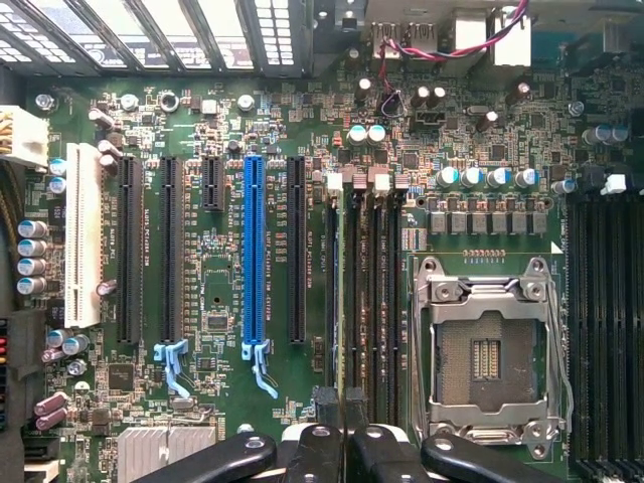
Find the distance between pixel <356, 251> and the camera. I need it in cm. No need to be exact.

20

How far is pixel <335, 194> from where the picture was taken? I need it in cm. No need to be exact.

19

Estimate the distance between the camera and pixel <268, 156>. I need it in cm. No need to be exact.

20

